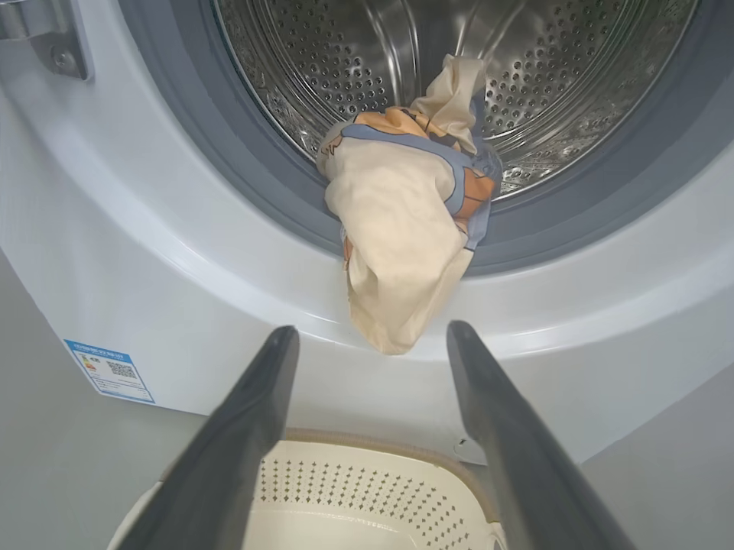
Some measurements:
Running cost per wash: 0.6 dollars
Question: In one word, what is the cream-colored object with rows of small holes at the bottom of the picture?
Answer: Basket

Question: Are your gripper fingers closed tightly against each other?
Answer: No, they are apart.

Question: What's the range from the camera to pixel 535,53 in cm?
Answer: 43.3

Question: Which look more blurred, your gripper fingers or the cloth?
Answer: The gripper fingers.

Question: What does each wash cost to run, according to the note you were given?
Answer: Each wash costs 0.6 dollars to run.

Question: Work out whether the drum near 582,69 or the grey-blue gasket near 238,176 is the more distant one.
Answer: drum

